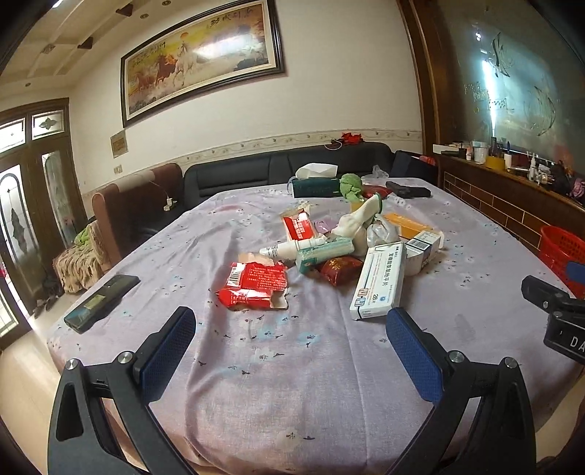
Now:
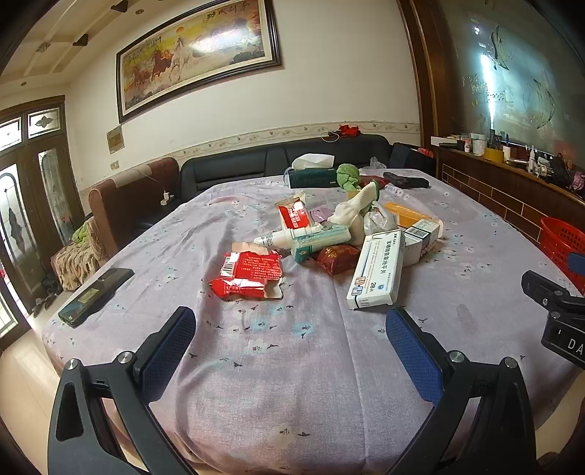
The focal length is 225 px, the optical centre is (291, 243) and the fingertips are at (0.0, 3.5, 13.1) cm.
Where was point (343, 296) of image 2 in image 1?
[347, 307]
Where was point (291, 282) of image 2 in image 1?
[296, 292]
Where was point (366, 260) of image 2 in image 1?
[368, 272]
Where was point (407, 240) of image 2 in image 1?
[408, 252]
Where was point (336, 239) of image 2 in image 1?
[340, 251]
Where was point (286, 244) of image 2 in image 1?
[290, 255]
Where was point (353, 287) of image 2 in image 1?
[356, 298]
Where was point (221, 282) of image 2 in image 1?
[228, 292]
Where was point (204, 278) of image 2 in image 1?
[211, 288]
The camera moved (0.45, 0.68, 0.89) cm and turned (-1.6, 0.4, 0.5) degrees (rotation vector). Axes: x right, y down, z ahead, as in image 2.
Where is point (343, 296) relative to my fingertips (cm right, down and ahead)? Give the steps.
Match in image 1: (347, 307)
Lens distortion: small
Without the rotation = (347, 307) rotated by (1.6, -0.4, -0.5) degrees = (345, 300)
Parallax in y = 300 - 296 = 4 px, too small to triangulate
Depth by eye ≈ 24.2 cm
Right of the camera ≈ 5.9 cm
Down from the camera ≈ 6.0 cm
Offset = (right, down, depth) - fingertips = (5.9, 6.0, 24.2) - (0.0, 3.5, 13.1) = (5.9, 2.5, 11.1) cm
If I closed now, would that point be between the fingertips? no
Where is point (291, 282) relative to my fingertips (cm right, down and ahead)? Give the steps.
Match in image 1: (296, 292)
Lens distortion: small
Without the rotation = (296, 292) rotated by (1.6, -0.4, -0.5) degrees = (295, 285)
Parallax in x = 295 - 291 = 4 px, too small to triangulate
Depth by eye ≈ 27.8 cm
Right of the camera = (x - centre x) * depth / focal length = (291 - 291) * 27.8 / 225 = 0.0 cm
Down from the camera = (y - centre y) * depth / focal length = (282 - 243) * 27.8 / 225 = 4.8 cm
Offset = (right, down, depth) - fingertips = (0.0, 4.8, 27.8) - (0.0, 3.5, 13.1) = (0.0, 1.3, 14.7) cm
If I closed now, would that point be between the fingertips? no
